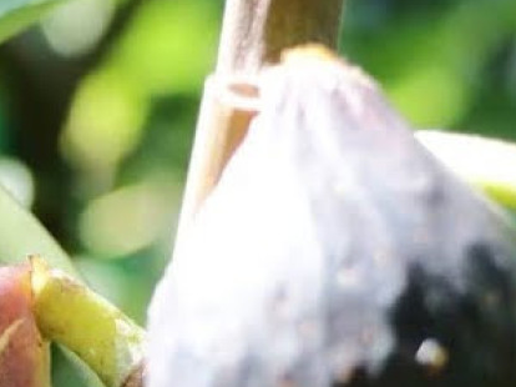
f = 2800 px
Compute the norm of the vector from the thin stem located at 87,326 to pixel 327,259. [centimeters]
4.2

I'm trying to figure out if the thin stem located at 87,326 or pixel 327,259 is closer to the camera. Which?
pixel 327,259

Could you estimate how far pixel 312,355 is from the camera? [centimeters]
20.7

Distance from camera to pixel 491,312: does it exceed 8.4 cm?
yes

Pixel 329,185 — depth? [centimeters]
21.1

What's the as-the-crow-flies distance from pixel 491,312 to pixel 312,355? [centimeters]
1.4

